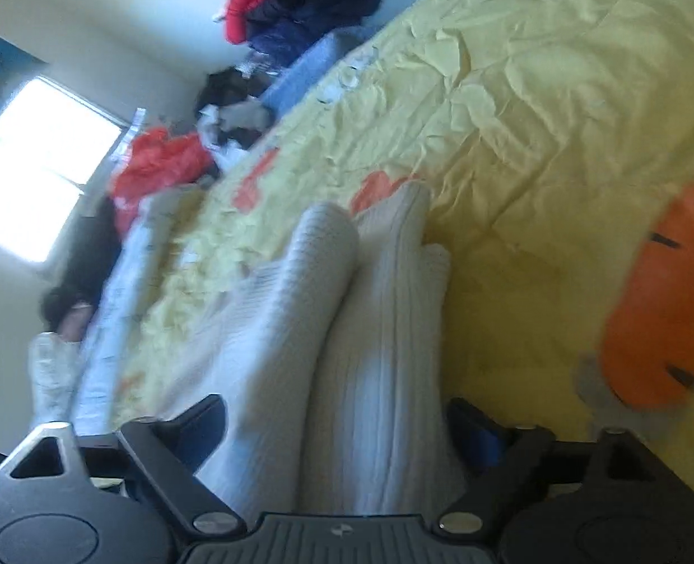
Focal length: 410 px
depth from camera for the yellow sheet at (569, 97)
Reply in plain English. It's roughly 18.2cm from the lens.
Is it the surface at (96, 257) or the surface at (167, 52) that's closer to the camera? Reply in plain English. The surface at (96, 257), I think.
Need the farther of the surface at (516, 49) and the surface at (573, 290) from the camera. Reply in plain English. The surface at (516, 49) is more distant.
80cm: is the surface at (15, 65) farther than that from the camera? Return a boolean. True
Which is more close to camera, the surface at (17, 368) or the surface at (492, 138)? Reply in plain English. Pretty sure it's the surface at (492, 138).
